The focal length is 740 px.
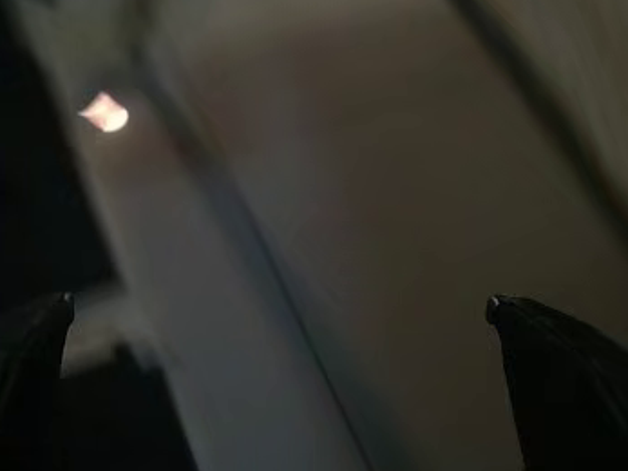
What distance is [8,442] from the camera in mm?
79

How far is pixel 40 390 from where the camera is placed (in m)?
0.09

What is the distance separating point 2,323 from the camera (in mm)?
98

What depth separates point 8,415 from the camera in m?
0.08
